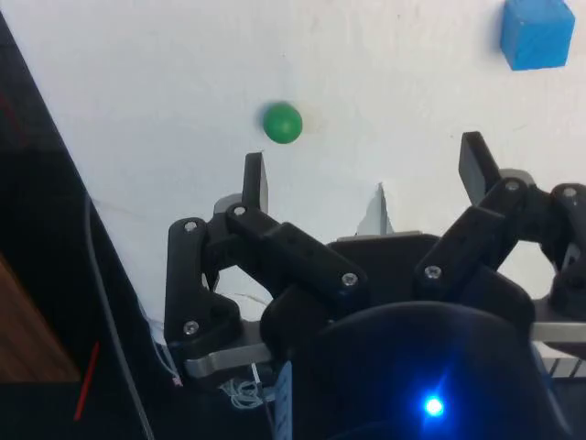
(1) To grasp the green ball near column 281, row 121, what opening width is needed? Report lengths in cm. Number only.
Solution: 4.2
